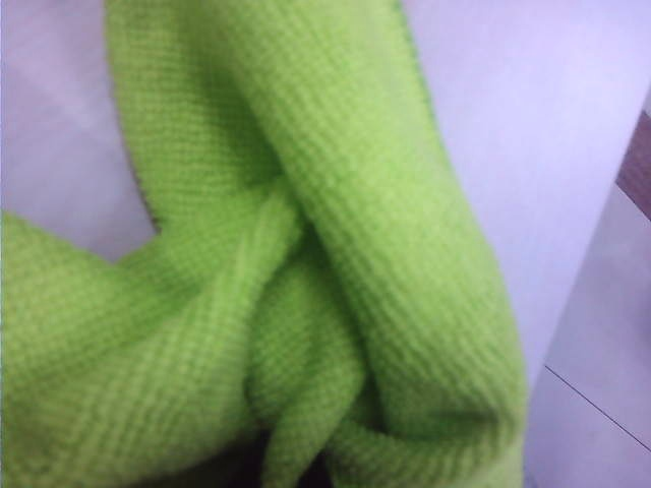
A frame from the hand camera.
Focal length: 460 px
Depth estimate for the rag at pixel (336, 255), please. Use inches. A rough figure will do. Just the number.
3

Depth estimate for the point at (379, 226), please. Use inches. A rough figure will do. Just the number.
3

Depth estimate for the point at (163, 306), please. Use inches. A rough figure will do. Just the number.
3

Depth estimate for the point at (619, 118), please. Use inches. A rough figure will do. Just the number.
7

Depth estimate for the point at (93, 135), please. Use inches. A rough figure will do. Just the number.
4

Depth estimate for the point at (128, 411), please. Use inches. A rough figure will do. Just the number.
3

What's the depth to the point at (388, 101)? Use inches. A rough figure will do. Just the number.
3

The rag at pixel (336, 255) is how far from the point at (93, 135)? Use inches. A rough figure will do. Just the number.
2

